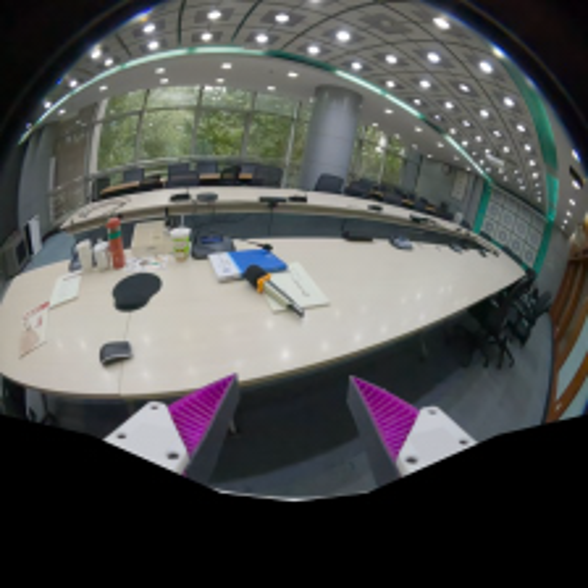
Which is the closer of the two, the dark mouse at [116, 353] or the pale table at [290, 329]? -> the dark mouse
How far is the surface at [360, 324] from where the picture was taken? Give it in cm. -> approx. 75.5 cm
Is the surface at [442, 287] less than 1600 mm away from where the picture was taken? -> yep
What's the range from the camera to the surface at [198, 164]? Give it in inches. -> approx. 161.8 in
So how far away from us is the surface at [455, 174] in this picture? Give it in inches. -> approx. 266.0 in
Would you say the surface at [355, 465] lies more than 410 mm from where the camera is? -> yep
